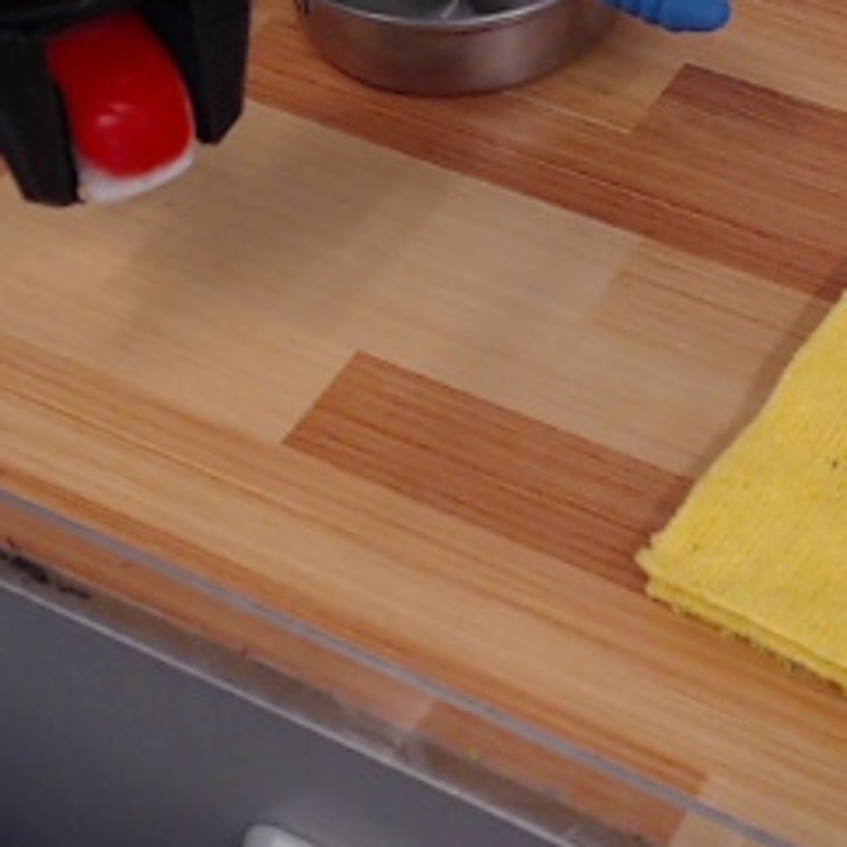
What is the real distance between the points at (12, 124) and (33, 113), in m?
0.005
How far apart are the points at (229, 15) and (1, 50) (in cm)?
5.1
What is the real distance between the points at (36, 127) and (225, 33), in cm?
4.5
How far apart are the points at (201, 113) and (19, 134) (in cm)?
4.9
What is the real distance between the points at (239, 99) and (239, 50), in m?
0.014
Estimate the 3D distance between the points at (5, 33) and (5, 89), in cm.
1.3
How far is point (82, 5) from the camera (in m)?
0.435
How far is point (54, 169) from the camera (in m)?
0.444
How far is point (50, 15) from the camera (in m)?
0.431
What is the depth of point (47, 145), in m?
0.439
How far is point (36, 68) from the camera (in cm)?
42.5
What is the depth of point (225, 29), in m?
0.450
